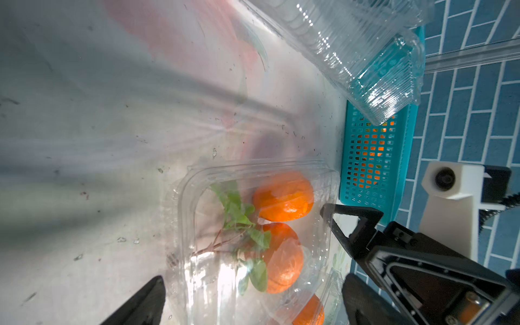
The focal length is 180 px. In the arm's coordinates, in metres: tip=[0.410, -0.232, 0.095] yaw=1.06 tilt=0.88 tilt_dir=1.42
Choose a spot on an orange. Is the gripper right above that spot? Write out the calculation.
Orange: at (311, 315)
Going straight down, the gripper lands at: (182, 226)
Gap right in the picture ≈ 0.166 m
Gap up in the picture ≈ -0.183 m
Picture right, in the arm's axes = (cos(yaw), sin(yaw)) = (cos(1.06), sin(1.06)) = (0.489, 0.872)
Picture up, in the arm's axes = (-sin(yaw), cos(yaw)) = (-0.872, 0.489)
Move = gap right × picture right + gap up × picture up = 0.166 × (0.489, 0.872) + (-0.183) × (-0.872, 0.489) = (0.241, 0.055) m
New position = tip + move = (0.410, -0.232) + (0.241, 0.055) = (0.651, -0.177) m
Length of the move = √(0.241² + 0.055²) = 0.247 m
Lined up (within 0.02 m)? 0.247 ≥ 0.02, so no
